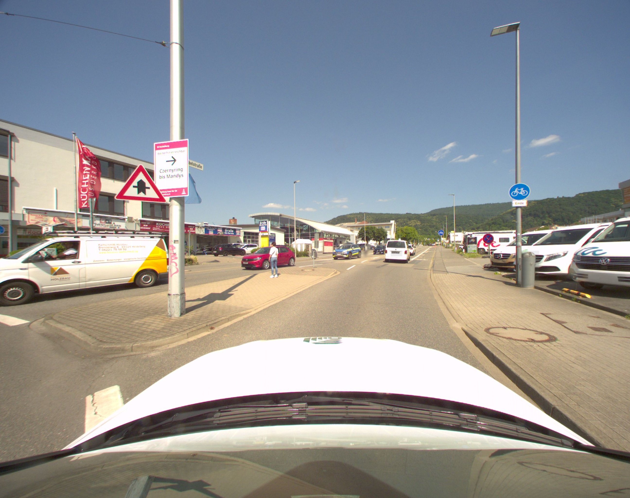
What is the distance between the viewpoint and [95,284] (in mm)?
7810

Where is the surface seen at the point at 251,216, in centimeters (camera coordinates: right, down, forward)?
(-1828, -833, 6385)

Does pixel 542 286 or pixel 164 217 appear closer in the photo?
pixel 542 286

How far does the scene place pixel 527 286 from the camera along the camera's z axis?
25.4 feet

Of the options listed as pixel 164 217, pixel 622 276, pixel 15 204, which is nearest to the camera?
pixel 622 276

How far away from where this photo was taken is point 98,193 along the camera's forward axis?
14.8 meters

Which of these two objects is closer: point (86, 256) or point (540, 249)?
point (86, 256)

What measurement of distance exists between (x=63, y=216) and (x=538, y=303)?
29680 mm

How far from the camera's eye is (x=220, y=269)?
14559 mm

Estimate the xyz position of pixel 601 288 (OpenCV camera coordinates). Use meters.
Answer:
(7.79, 1.10, 6.51)

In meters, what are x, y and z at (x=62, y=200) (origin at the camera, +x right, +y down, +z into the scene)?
(-22.76, -4.11, 20.87)

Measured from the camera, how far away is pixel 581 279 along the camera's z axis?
616 centimetres

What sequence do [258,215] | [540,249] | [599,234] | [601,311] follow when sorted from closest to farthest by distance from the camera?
[601,311], [599,234], [540,249], [258,215]

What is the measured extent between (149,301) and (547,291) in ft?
37.6

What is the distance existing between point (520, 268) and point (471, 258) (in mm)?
15659

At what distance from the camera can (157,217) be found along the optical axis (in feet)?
91.2

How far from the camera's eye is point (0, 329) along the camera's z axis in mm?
4663

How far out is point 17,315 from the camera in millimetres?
5610

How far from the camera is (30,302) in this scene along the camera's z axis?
673cm

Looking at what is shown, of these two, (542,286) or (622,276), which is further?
(542,286)

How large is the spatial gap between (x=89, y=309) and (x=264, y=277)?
6059mm

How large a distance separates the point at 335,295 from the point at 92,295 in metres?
7.97

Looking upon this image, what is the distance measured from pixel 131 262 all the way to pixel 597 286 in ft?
48.3
